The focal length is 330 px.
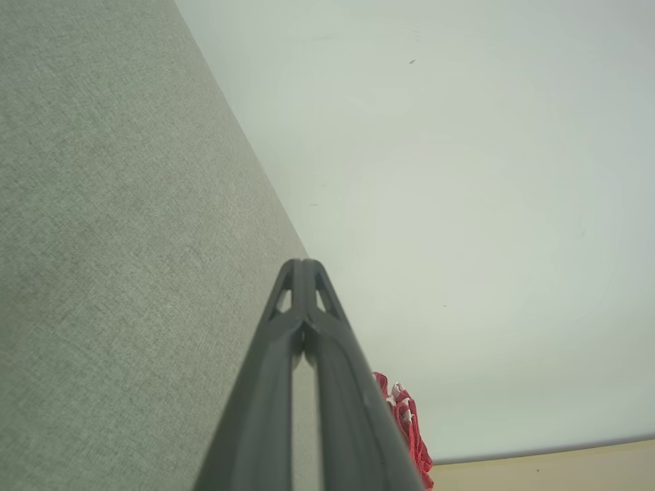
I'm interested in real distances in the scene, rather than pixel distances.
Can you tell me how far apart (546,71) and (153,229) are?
0.65 m

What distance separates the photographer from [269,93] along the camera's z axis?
1.861ft

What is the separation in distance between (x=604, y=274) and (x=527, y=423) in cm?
62.1

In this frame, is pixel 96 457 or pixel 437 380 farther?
pixel 437 380

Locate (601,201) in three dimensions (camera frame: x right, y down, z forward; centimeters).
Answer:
(53.9, -8.6, 69.6)

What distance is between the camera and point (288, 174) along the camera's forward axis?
25.54 inches

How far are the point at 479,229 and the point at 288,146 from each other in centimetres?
43.7

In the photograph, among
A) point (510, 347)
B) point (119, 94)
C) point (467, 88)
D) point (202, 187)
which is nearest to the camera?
point (119, 94)

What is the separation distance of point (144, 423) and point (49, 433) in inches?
1.92

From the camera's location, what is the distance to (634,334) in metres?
0.90

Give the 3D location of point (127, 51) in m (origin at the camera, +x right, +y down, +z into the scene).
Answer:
(-0.152, -0.149, 0.237)

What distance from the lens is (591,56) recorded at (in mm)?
552

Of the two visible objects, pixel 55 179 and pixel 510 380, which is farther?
pixel 510 380

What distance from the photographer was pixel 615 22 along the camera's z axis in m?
0.51

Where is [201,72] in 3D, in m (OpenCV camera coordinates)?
(-0.144, -0.199, 0.369)

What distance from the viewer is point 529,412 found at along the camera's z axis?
109.0 centimetres

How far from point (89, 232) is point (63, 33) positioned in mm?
128

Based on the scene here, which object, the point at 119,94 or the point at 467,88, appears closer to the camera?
the point at 119,94

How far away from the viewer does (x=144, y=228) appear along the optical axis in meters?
0.20

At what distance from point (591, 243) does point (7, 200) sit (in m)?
0.94

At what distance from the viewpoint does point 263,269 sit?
0.34m

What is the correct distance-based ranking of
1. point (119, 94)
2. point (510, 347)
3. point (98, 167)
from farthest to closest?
point (510, 347), point (119, 94), point (98, 167)

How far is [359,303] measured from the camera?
2.758 feet
